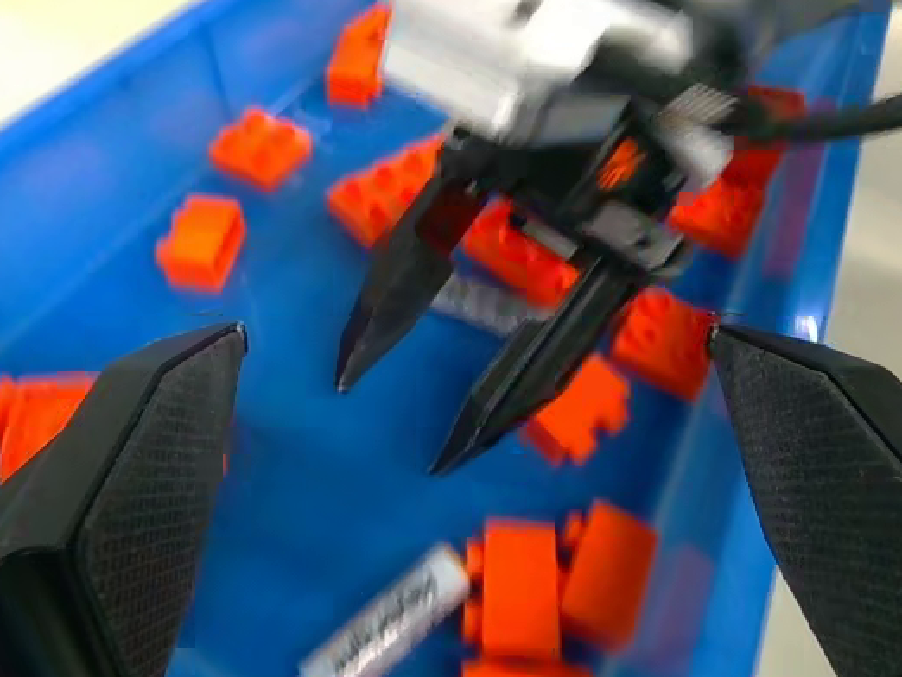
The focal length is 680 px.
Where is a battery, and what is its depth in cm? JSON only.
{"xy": [400, 617], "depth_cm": 16.1}
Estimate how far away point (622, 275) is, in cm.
16.5
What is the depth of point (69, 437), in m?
0.066
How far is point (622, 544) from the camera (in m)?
0.170
